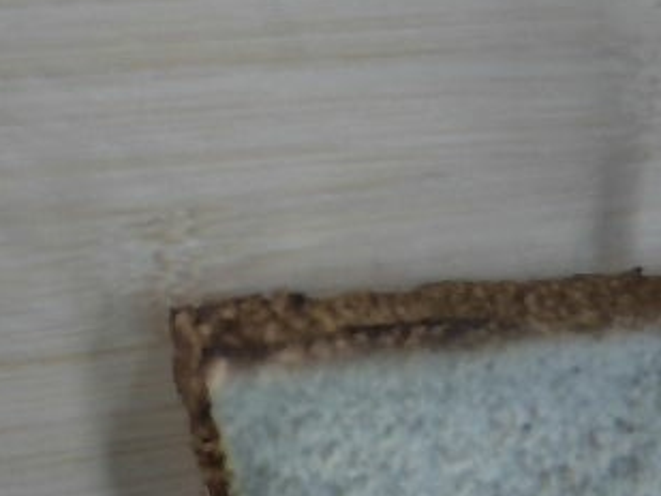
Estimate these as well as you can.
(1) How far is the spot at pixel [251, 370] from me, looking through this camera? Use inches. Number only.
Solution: 5.2
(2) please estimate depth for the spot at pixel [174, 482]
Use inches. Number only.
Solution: 5.9
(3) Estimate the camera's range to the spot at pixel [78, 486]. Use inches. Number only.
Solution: 5.8
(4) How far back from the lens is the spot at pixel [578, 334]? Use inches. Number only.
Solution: 5.8
